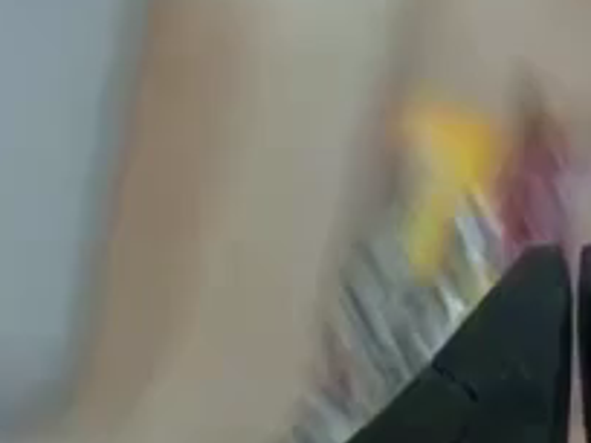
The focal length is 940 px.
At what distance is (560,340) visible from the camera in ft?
0.26

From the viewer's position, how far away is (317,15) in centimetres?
29.0

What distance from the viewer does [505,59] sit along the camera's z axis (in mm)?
249

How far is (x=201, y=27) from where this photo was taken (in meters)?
0.31

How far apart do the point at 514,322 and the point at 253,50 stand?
0.749 feet

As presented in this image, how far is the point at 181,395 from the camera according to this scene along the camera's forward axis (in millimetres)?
267

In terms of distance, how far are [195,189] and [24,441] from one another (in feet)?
0.27

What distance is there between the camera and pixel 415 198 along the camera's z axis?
211 millimetres

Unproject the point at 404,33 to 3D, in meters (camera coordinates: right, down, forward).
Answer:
(0.032, -0.055, 0.270)

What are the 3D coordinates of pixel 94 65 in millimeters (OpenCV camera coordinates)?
(-61, -49, 306)

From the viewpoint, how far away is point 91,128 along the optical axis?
302 mm

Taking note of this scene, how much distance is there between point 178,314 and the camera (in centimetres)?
27.7

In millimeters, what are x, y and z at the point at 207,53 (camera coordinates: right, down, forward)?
(-27, -54, 309)

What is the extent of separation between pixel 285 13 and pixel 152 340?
0.347 ft

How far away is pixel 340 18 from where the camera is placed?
0.28m
